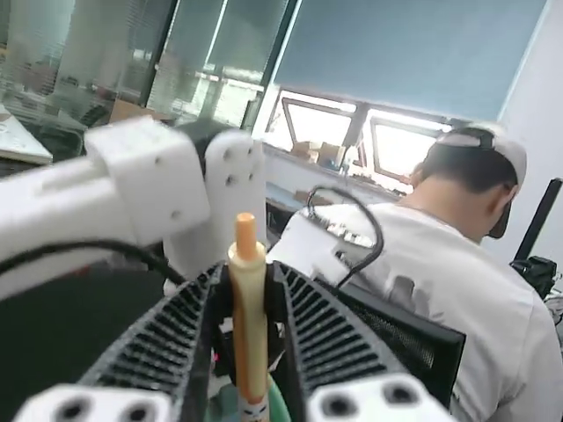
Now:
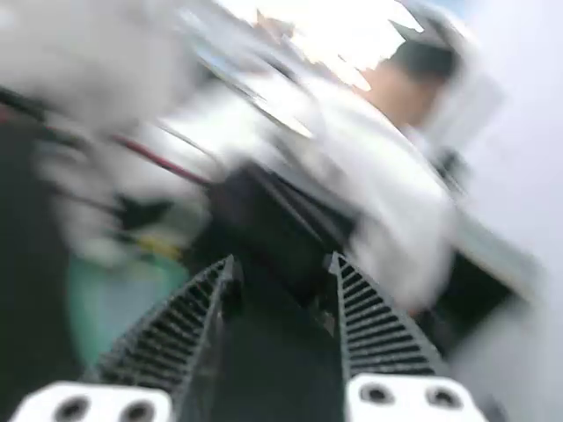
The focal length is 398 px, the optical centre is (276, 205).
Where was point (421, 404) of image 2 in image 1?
on the gripper
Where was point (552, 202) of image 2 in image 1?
out of view
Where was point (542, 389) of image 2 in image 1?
out of view
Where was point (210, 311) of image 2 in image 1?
on the gripper
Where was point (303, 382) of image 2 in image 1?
out of view
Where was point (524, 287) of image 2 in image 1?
out of view
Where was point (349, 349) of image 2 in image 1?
on the gripper
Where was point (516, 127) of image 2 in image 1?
out of view
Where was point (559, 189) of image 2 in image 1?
out of view
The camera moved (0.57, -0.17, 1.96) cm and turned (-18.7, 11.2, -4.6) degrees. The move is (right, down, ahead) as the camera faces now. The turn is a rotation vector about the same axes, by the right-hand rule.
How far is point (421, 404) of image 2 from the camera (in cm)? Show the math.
In image 1: it moves with the camera, so can't triangulate
Depth: about 7.0 cm
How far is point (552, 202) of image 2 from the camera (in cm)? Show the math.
In image 1: out of view, so can't triangulate
Depth: about 120.3 cm
